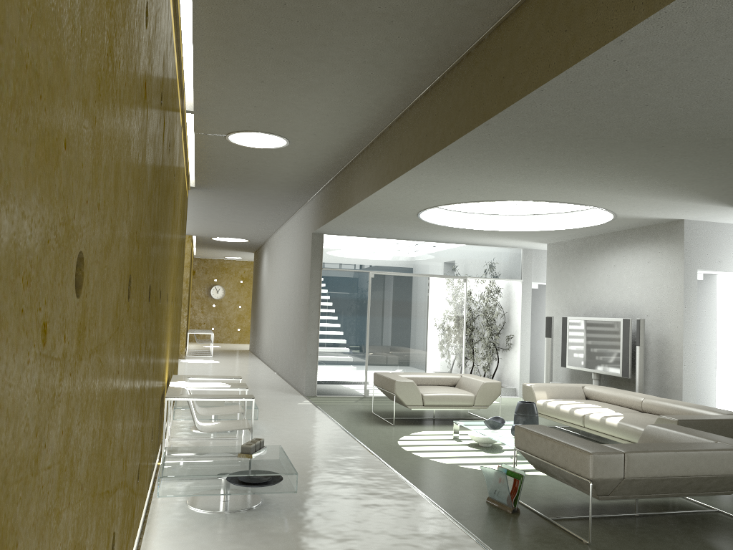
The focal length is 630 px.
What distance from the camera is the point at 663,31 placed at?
2.83 m

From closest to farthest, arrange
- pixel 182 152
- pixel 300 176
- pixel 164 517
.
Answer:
pixel 164 517
pixel 182 152
pixel 300 176

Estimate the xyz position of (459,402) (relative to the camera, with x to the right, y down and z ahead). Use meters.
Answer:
(1.20, 1.64, 8.17)

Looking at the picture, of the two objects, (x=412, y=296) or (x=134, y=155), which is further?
(x=412, y=296)

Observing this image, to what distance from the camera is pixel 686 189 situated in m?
6.06

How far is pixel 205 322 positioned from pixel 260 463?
20.9 meters

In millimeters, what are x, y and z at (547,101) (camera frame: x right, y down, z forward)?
(1082, -1035, 3785)

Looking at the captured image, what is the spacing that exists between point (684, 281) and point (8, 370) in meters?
8.13

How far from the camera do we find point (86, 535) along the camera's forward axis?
158 centimetres

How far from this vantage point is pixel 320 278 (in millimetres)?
10597

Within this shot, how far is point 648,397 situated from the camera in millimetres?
7192

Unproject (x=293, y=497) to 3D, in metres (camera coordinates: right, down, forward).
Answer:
(-0.55, 1.66, 4.75)

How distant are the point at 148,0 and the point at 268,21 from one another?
1.98m

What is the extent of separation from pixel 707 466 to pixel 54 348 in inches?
172

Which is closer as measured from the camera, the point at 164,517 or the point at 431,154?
the point at 164,517

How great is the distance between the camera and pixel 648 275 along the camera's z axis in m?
8.31

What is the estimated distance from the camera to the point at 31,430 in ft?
3.21

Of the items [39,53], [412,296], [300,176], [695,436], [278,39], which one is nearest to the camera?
[39,53]

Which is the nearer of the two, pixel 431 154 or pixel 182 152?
pixel 431 154

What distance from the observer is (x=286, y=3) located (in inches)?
156

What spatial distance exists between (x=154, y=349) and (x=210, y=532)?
1189 millimetres

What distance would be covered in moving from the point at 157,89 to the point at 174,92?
1.54 metres

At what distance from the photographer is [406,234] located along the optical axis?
10318mm
